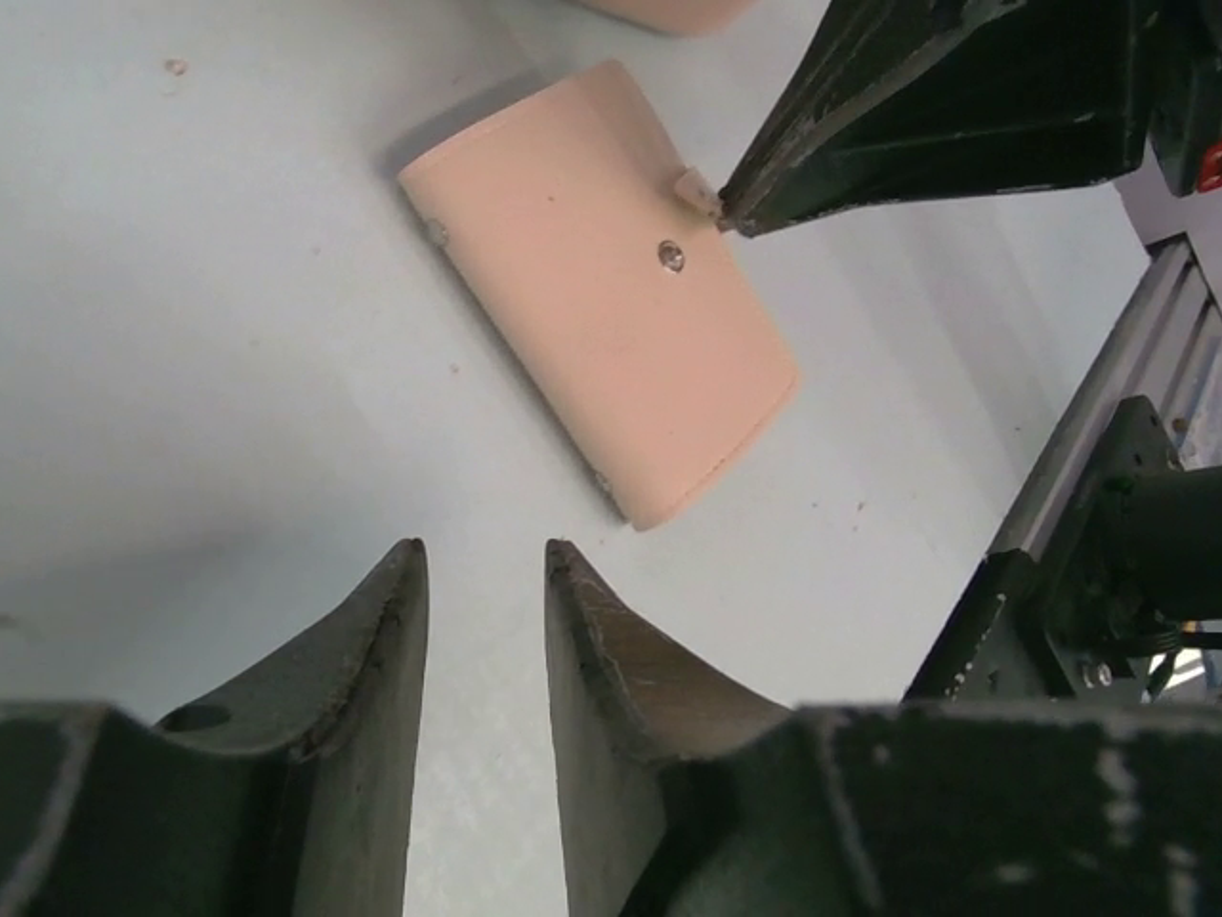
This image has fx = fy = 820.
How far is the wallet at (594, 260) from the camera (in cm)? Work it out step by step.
True size ≈ 10.3 cm
Endpoints: (504, 110), (721, 472)
Size in the image = √((721 - 504)² + (472 - 110)²) = 422 px
Distance = focal length × true size / size in the image = 820 × 10.3 / 422 = 20.0 cm
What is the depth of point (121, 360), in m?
0.152
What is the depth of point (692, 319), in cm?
21.3
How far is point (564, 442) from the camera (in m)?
0.207
